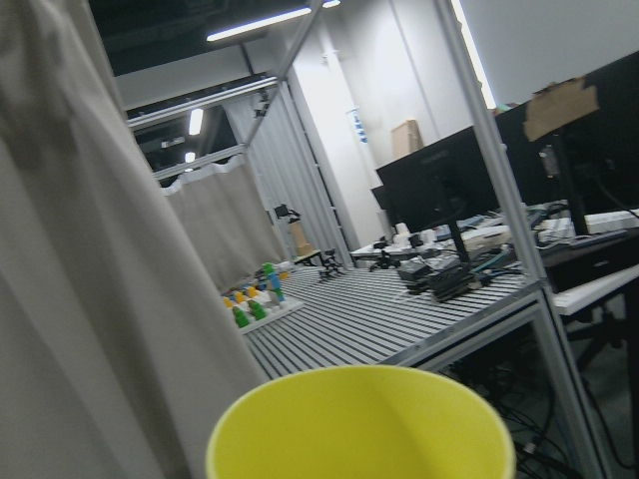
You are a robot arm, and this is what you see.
What's nearer the camera in this picture, the spot at (105, 172) or the spot at (553, 237)? Use a full sentence.
=> Looking at the spot at (105, 172) and the spot at (553, 237), the camera sits closer to the spot at (105, 172).
Which is farther from the spot the photo was taken from, the spot at (192, 457) or the spot at (257, 344)? Use a full sentence.
=> From the camera's viewpoint, the farther of the spot at (192, 457) and the spot at (257, 344) is the spot at (257, 344).
depth from camera for the spot at (20, 102)
[mm] Tell me briefly.
=> The depth of the spot at (20, 102) is 721 millimetres.
Quick one: depth of the spot at (41, 299), in mm? Use a full sentence.
=> In this image, the depth of the spot at (41, 299) is roughly 647 millimetres.
Measure the spot at (553, 237) to the spot at (41, 299), straight line. [mm] Reply in plain English.
=> Straight-line distance, the spot at (553, 237) to the spot at (41, 299): 1304 millimetres.
Please report the distance between the lens and the spot at (11, 57). [mm] Use a full sentence.
=> The spot at (11, 57) has a depth from the camera of 709 millimetres.
